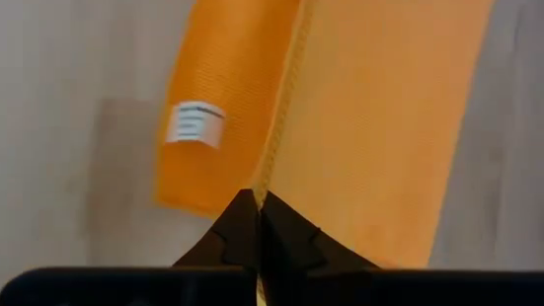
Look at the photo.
Please tell me the depth of the white tag as seen from the camera. [centimetres] Return JSON. -> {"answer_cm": 15.7}
Can the hand, opened 1 centimetre, get around the white tag? Return JSON. -> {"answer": false}
